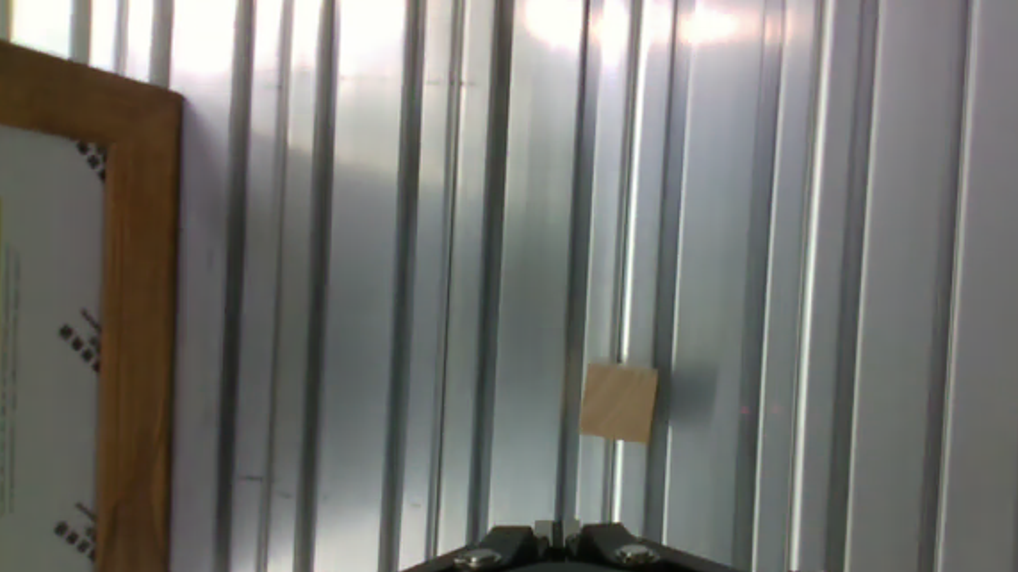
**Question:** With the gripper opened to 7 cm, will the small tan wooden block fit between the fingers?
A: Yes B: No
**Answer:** A

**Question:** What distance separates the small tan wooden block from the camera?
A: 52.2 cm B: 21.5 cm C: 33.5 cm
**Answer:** C

